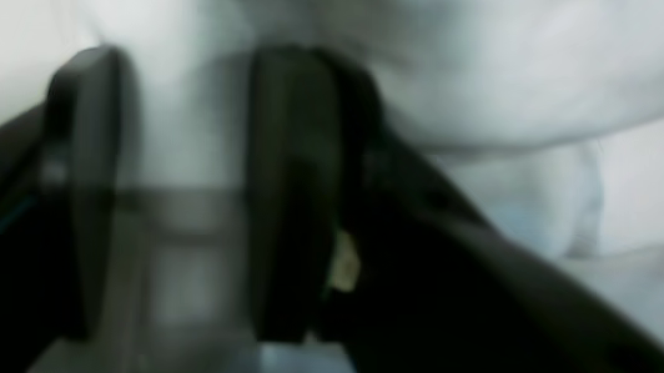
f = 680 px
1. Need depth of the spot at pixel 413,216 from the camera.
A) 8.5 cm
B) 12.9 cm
A
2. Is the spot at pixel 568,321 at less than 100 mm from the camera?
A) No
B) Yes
B
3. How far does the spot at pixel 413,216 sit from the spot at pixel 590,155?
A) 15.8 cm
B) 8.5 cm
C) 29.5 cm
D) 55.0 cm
B
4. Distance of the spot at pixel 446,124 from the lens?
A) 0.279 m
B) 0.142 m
B
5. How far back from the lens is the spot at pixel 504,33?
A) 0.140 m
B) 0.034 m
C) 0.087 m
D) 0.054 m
A
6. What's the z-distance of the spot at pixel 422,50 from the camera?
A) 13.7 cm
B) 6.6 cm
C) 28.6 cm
A
